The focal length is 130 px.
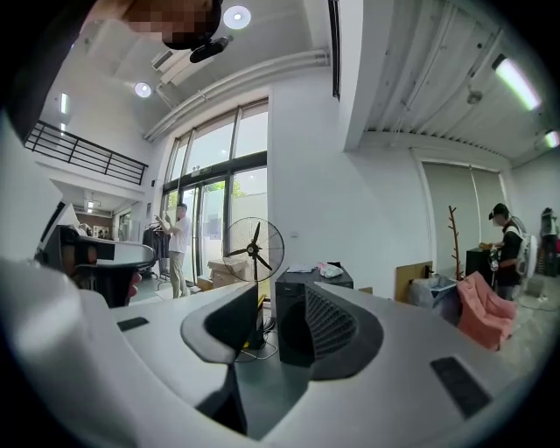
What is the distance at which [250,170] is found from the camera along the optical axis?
10.505ft

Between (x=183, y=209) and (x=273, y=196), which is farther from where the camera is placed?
(x=183, y=209)

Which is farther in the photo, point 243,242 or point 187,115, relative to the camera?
point 187,115

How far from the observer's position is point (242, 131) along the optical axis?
11.367 feet

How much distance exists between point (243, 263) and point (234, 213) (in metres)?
1.278

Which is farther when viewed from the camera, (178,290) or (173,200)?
(173,200)

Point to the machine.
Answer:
(297, 319)

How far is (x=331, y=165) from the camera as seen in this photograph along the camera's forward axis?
2175mm

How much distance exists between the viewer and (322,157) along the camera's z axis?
7.322 feet

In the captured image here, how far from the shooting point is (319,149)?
2258 millimetres

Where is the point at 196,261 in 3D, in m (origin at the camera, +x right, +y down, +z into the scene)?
(-2.424, 1.179, 3.361)

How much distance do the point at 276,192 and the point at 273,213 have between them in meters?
0.398

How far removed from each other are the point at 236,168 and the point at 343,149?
100.57 inches

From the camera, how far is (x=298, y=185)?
7.605 feet

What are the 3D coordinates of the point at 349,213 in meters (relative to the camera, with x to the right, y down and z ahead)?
(1.140, -0.108, 2.028)

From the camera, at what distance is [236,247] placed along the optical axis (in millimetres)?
2597

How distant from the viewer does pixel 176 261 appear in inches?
93.67

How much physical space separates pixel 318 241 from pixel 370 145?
2020 mm
